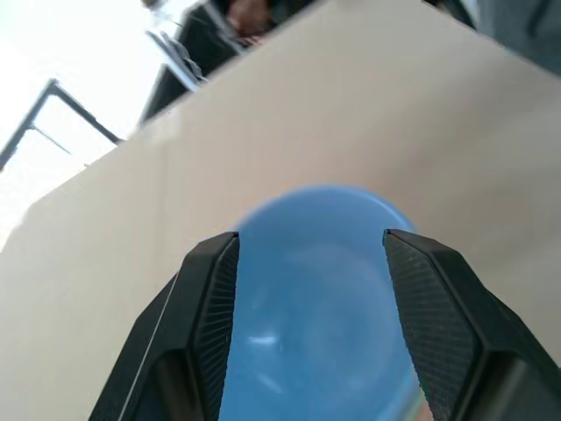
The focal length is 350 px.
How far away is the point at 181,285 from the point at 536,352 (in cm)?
6.6

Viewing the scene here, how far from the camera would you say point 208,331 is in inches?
2.58

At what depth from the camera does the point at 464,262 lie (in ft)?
0.242

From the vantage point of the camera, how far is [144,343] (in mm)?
62

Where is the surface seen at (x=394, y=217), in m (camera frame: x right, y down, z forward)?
(0.049, 0.003, 0.148)

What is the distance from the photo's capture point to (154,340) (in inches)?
2.43

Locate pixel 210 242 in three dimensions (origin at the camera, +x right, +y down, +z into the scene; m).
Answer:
(-0.018, 0.008, 0.087)

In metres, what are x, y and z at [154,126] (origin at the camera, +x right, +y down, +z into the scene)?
(-0.225, -0.152, 0.617)

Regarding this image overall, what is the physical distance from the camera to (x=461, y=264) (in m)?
0.073

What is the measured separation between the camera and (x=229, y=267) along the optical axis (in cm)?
8.4

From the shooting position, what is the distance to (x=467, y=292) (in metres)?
0.066

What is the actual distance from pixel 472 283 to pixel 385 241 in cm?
3.8

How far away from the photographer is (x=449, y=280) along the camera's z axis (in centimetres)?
6.9

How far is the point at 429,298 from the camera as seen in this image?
0.241ft
